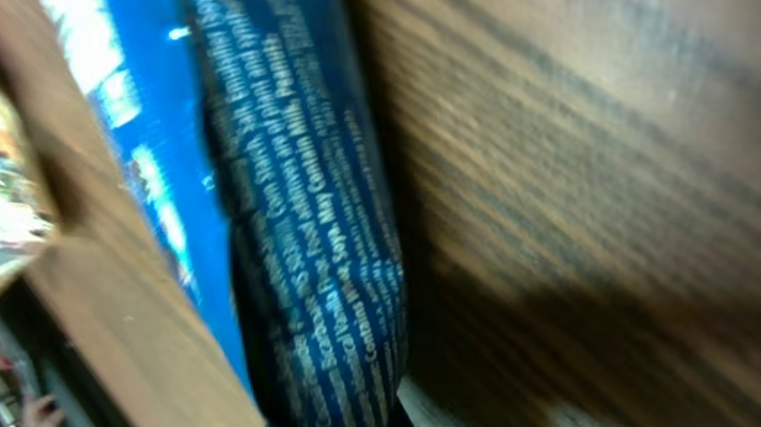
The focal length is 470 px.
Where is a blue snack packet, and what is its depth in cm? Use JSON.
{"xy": [213, 61], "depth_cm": 6.4}
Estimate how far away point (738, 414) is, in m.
0.067
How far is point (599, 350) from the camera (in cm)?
7.7
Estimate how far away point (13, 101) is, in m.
0.221
